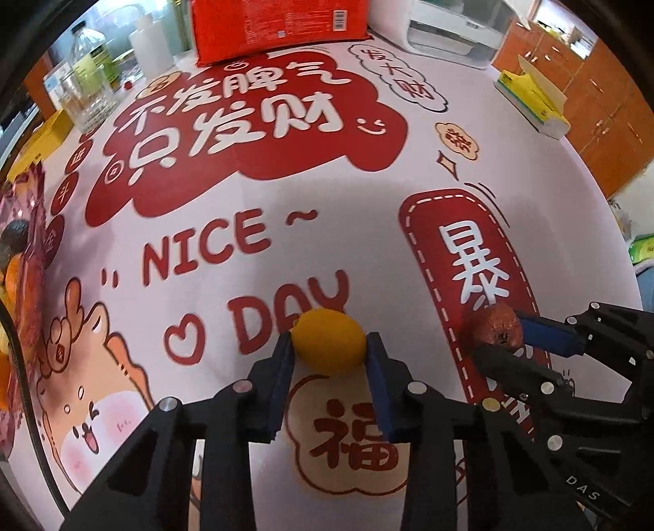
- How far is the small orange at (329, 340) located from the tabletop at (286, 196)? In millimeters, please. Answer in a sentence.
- The distance from the small orange at (329, 340) to the tabletop at (286, 196) is 102 mm.
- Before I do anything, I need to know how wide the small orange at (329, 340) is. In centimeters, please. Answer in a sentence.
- The physical width of the small orange at (329, 340) comes out to 3 cm.
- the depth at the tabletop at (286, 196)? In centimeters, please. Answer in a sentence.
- The tabletop at (286, 196) is at a depth of 16 cm.
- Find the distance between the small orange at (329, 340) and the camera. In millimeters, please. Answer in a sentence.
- In this image, the depth of the small orange at (329, 340) is roughly 106 mm.
